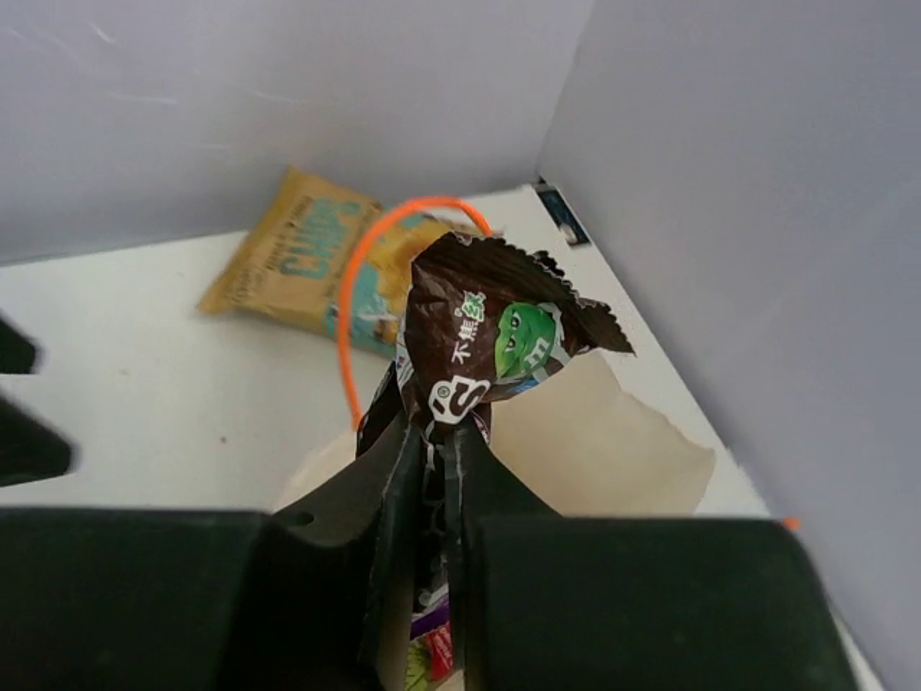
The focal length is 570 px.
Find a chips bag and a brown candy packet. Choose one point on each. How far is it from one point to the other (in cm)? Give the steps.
Chips bag: pixel (295, 252), depth ~ 57.5 cm
Brown candy packet: pixel (482, 353), depth ~ 13.3 cm
Gap across the image ~ 20.3 cm
Depth gap = 57.5 - 13.3 = 44.2 cm
Distance = sqrt(gap across the image**2 + depth gap**2) = sqrt(20.3**2 + 44.2**2) = 48.6 cm
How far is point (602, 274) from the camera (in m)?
0.72
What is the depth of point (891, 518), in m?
0.48
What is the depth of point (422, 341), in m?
0.13
